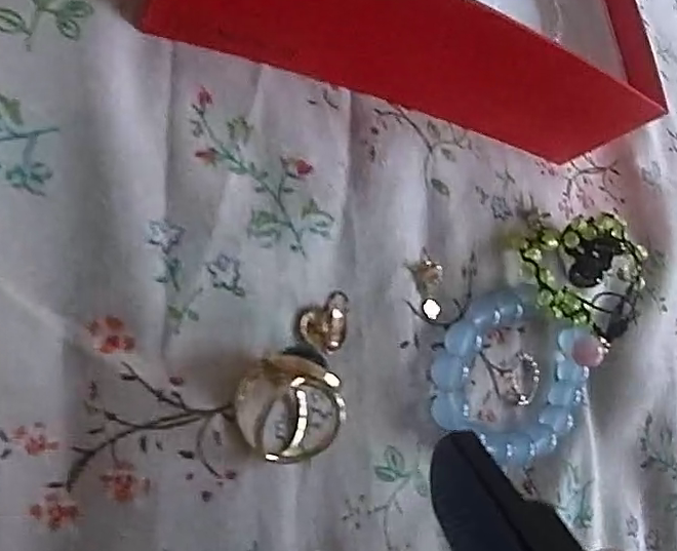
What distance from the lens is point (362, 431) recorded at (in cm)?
17.5

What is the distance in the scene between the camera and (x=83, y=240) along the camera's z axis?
5.63 inches

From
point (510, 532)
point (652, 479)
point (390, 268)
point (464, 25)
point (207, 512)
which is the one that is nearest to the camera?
point (510, 532)

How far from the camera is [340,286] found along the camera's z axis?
0.180m

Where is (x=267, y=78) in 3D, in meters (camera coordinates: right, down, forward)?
(-0.020, -0.060, 0.185)

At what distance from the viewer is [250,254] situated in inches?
6.56

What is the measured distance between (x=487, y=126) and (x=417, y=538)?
0.142 meters

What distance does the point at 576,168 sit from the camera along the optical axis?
262 millimetres

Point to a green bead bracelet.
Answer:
(583, 268)

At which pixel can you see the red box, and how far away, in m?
(388,23), 0.168 m

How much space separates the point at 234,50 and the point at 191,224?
0.058 metres

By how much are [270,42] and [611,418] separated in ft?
0.614

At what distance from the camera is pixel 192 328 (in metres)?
0.154

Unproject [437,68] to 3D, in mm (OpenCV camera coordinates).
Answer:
(33, -64, 189)

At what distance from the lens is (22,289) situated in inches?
5.23

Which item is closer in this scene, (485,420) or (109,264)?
(109,264)

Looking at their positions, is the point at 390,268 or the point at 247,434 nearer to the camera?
the point at 247,434

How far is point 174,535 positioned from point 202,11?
137 millimetres

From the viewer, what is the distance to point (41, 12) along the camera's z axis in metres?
0.147

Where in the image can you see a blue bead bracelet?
(510,382)
